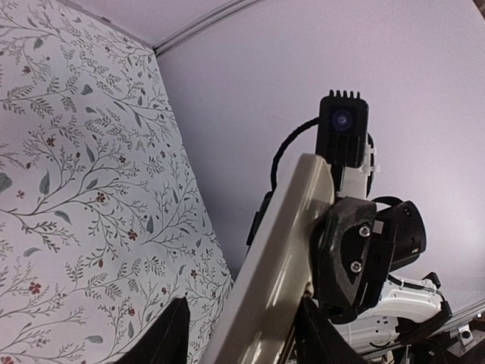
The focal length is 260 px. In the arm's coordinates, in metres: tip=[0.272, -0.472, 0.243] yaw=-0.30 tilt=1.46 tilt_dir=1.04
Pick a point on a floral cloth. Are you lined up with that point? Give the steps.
Floral cloth: at (107, 234)
Where the gripper would land if it went straight down: (17, 316)
Error right in the image ≈ 0.064 m
Error up in the image ≈ 0.157 m
Image right, in the arm's axes = (cos(yaw), sin(yaw)) = (cos(-0.30), sin(-0.30)) = (0.955, -0.296)
Image up, in the arm's axes = (-sin(yaw), cos(yaw)) = (0.296, 0.955)
Move = error right × image right + error up × image up = 0.064 × (0.955, -0.296) + 0.157 × (0.296, 0.955) = (0.108, 0.131) m
New position = tip + move = (0.272, -0.472) + (0.108, 0.131) = (0.380, -0.341) m
Distance to move = √(0.108² + 0.131²) = 0.170 m
Lined up (within 0.02 m)? 0.170 ≥ 0.02, so no
